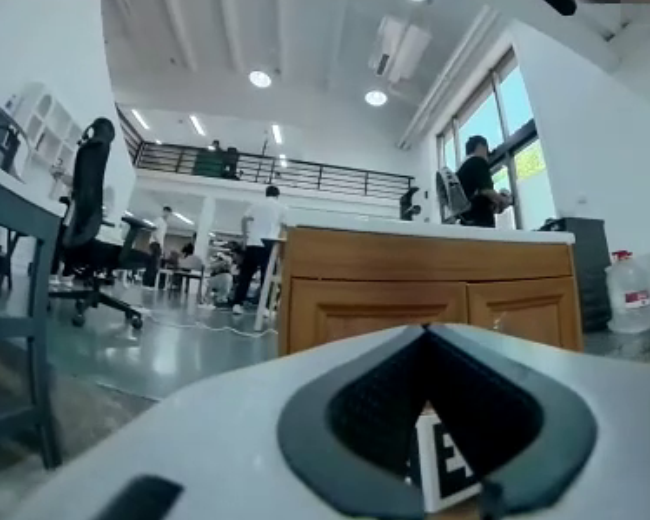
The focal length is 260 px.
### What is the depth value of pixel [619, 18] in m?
0.66 meters, roughly.

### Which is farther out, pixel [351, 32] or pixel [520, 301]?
Pixel [351, 32] is the farther one.

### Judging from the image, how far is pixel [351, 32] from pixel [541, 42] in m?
That's roughly 4.14 meters.

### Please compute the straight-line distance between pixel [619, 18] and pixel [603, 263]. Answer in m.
I'd say 2.33 meters.

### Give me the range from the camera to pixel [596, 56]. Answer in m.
I'd estimate 1.01 meters.

